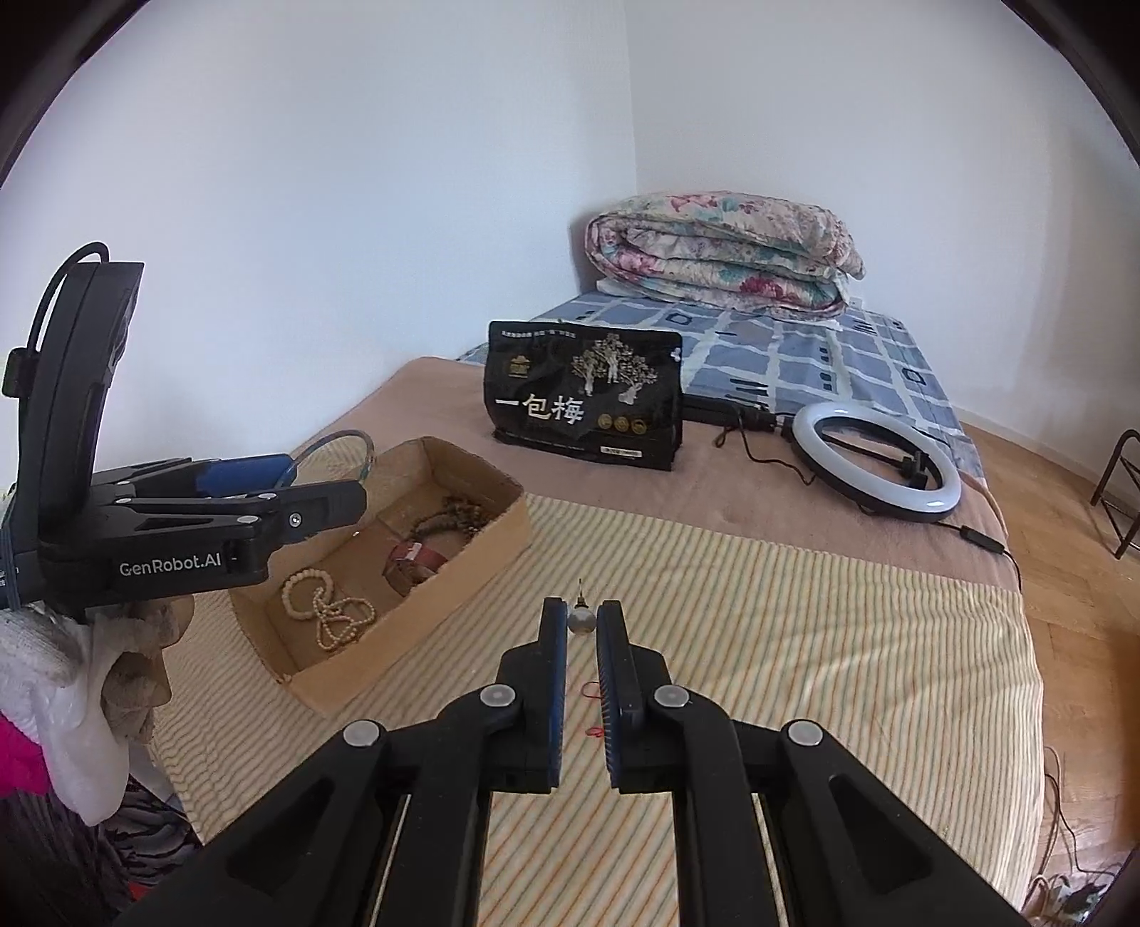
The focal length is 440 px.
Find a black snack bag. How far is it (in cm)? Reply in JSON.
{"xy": [563, 387], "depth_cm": 49.4}
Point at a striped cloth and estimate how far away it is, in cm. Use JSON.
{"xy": [916, 667], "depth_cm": 25.7}
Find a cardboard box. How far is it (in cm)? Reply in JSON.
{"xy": [410, 480], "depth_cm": 46.0}
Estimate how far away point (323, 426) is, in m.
0.629
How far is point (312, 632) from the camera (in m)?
0.324
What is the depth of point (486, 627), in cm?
33.6
